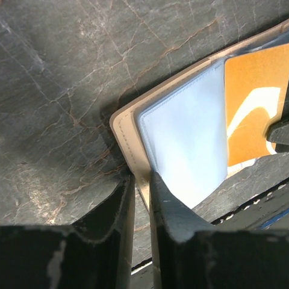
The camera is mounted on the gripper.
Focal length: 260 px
The axial distance from the jaws to the orange card at (254, 99) is 36 millimeters.
The forward offset of the wallet at (186, 141) from the gripper's fingertips along the tool axis is 14 millimeters.
The wallet at (186, 141) is positioned to the gripper's right.
In the photo, the orange card at (254, 99) is found to the right of the gripper.
